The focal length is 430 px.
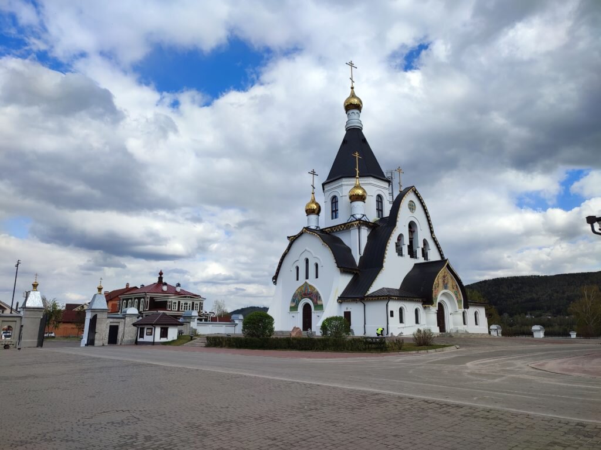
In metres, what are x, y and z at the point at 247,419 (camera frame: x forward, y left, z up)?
(6.04, 0.74, -2.77)

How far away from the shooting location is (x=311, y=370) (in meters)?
12.3

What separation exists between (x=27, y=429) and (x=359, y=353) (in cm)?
1434

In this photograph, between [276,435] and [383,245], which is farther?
[383,245]

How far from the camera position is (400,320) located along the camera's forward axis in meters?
27.6

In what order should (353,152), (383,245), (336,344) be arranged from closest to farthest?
(336,344) → (383,245) → (353,152)

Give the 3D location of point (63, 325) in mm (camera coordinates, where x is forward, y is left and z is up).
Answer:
(61250, 34136, -14473)

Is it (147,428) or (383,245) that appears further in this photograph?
(383,245)

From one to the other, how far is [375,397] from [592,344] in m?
22.5

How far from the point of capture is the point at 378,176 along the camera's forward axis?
35812mm

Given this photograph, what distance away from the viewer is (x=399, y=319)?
27609mm

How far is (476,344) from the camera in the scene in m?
22.5

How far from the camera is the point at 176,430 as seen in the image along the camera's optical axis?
556 cm

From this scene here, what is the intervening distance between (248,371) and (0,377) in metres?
6.77

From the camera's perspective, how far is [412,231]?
3384cm

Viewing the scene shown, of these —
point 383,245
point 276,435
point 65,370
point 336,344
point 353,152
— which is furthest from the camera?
point 353,152

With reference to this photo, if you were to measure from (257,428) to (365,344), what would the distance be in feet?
46.7

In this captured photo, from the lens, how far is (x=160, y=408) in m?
6.93

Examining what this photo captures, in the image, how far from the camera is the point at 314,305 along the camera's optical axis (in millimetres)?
31000

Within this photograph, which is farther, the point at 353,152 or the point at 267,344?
the point at 353,152

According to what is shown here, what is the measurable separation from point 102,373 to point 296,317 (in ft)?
69.2

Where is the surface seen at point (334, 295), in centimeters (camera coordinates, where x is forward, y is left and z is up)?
(2930, -232, -486)

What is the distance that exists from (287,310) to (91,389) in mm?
24907
